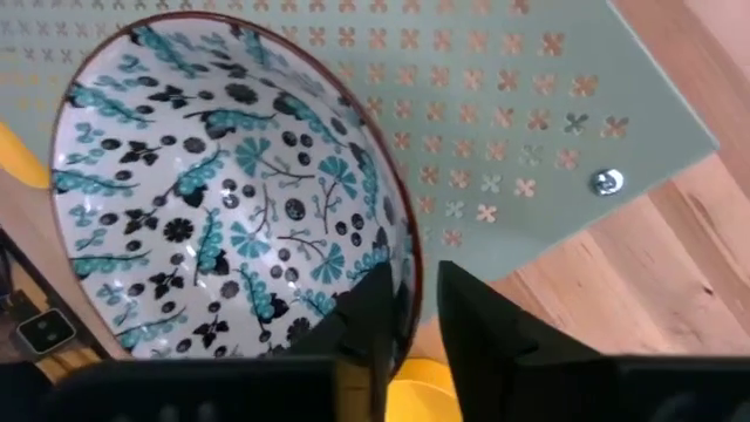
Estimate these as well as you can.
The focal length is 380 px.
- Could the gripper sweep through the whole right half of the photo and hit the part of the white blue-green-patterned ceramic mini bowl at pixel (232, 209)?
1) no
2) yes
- 1)
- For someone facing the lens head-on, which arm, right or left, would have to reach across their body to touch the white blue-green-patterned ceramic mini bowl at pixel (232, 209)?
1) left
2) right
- 1)
